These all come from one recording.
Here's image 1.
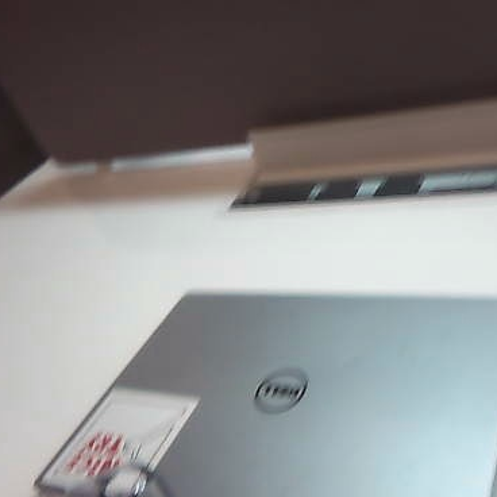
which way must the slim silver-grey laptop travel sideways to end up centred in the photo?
left

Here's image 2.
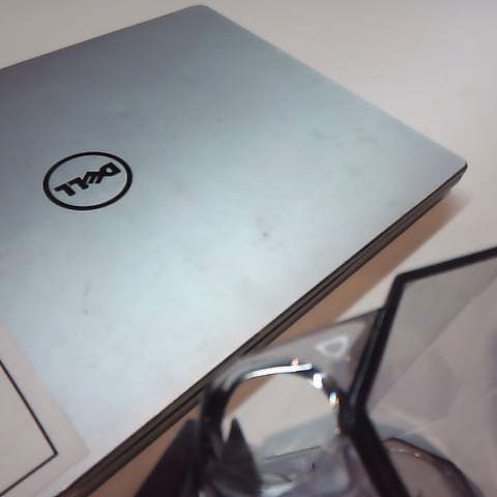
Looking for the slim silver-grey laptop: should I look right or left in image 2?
left

